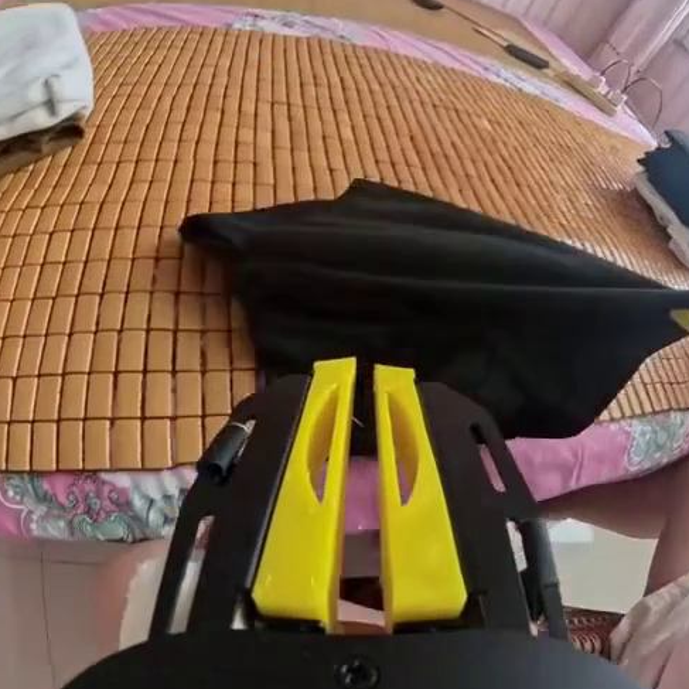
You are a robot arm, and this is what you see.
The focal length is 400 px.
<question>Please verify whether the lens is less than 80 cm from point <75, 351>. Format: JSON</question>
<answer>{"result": true}</answer>
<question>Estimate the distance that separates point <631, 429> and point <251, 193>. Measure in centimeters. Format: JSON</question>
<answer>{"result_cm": 59.7}</answer>
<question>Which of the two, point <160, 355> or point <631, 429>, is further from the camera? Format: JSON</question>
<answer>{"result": "point <631, 429>"}</answer>
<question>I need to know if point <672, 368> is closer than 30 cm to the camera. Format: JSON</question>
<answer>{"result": false}</answer>
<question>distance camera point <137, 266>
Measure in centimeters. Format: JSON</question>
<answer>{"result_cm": 39.1}</answer>
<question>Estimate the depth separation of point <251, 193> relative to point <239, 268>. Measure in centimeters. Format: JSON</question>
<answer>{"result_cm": 10.2}</answer>
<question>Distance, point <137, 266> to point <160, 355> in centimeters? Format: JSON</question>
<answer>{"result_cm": 11.1}</answer>
